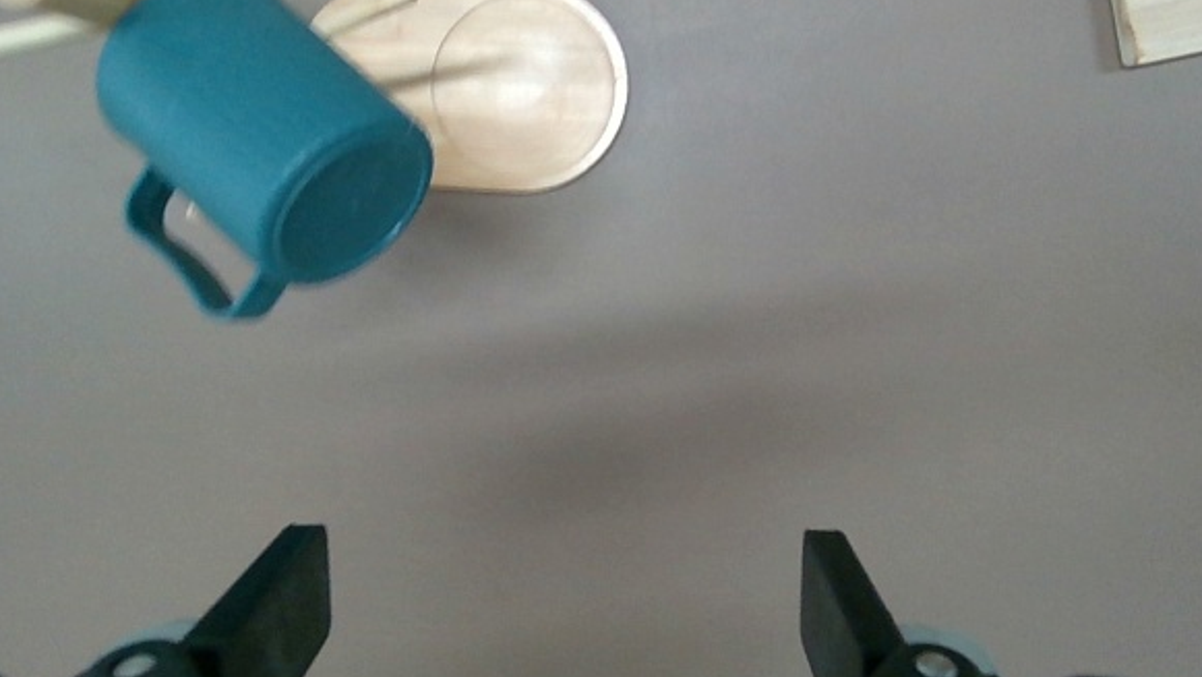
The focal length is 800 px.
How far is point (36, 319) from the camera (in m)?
0.54
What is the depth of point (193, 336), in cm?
54.2
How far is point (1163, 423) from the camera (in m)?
0.54
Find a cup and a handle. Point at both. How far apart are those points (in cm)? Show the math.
Cup: pixel (251, 119), depth ≈ 26.1 cm
Handle: pixel (145, 210), depth ≈ 30.7 cm
Offset across the image ≈ 6.8 cm
Depth offset = 30.7 − 26.1 = 4.6 cm
Total distance = √(offset across the image² + depth offset²) = √(6.8² + 4.6²) = 8.2 cm
